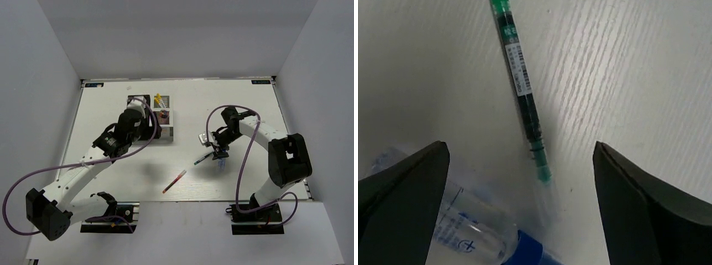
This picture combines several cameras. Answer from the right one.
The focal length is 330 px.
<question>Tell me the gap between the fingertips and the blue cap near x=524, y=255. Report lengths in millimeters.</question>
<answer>76 mm</answer>
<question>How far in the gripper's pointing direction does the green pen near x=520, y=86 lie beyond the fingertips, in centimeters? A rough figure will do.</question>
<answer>5 cm</answer>
